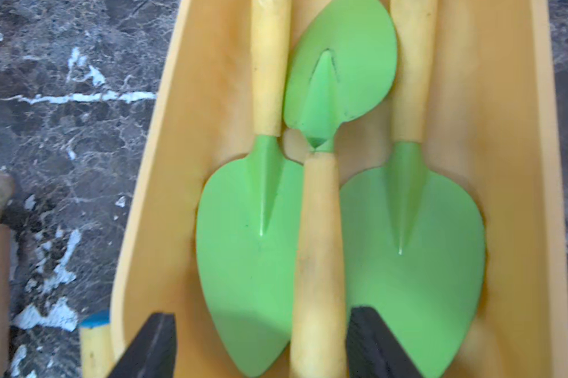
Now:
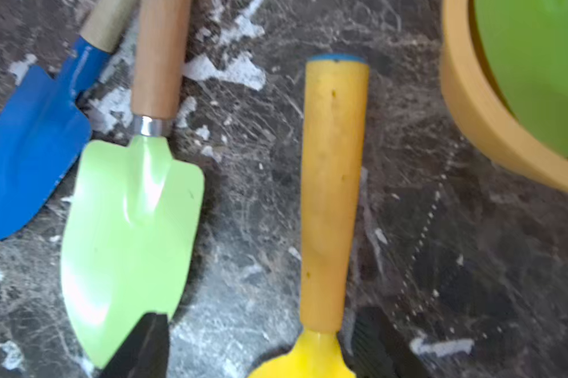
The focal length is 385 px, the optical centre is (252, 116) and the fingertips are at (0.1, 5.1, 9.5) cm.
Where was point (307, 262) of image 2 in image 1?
out of view
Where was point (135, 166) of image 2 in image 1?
out of view
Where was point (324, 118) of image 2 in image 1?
[89, 376]
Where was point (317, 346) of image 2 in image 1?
out of view
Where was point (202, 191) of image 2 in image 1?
out of view
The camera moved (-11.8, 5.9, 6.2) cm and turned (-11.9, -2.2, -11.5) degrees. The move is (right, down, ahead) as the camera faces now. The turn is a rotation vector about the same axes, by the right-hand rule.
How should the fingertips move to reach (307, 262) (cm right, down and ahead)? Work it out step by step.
In image 1: out of view, so can't triangulate
Depth: about 15.5 cm
Right of the camera: about 2.2 cm
Down from the camera: about 5.5 cm
Offset = (right, down, depth) - fingertips = (2.2, 5.5, 15.5) - (0.1, 5.1, 9.5) = (2.1, 0.4, 6.0) cm
Between the fingers? no
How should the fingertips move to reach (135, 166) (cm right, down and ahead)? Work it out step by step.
In image 1: out of view, so can't triangulate
Depth: about 19.0 cm
Right of the camera: about -5.8 cm
Down from the camera: about 2.3 cm
Offset = (right, down, depth) - fingertips = (-5.8, 2.3, 19.0) - (0.1, 5.1, 9.5) = (-5.9, -2.8, 9.5) cm
Between the fingers? no
